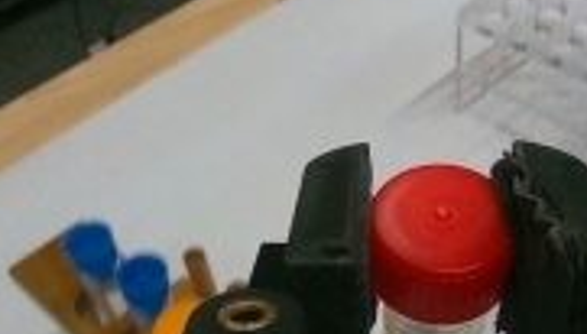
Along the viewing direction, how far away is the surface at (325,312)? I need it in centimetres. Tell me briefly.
Estimated at 7.8 centimeters.

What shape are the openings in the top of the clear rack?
Round

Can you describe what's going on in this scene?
A dark gripper is holding a clear container with a red lid above a white surface. At the lower left are two blue-capped tubes beside some wooden pieces, and a clear rack with round holes stands at the upper right. A strip of light wood runs along the edge of the white surface.

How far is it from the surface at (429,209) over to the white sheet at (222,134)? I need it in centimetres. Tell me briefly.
Just about 38.3 centimeters.

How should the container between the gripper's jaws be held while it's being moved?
Upright, with a gentle, steady grip

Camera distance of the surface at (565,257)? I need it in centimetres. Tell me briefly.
It's roughly 7.3 centimeters from the lens.

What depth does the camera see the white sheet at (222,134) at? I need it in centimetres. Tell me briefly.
About 47.4 centimeters from the camera.

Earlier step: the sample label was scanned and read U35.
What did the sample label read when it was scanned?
U35

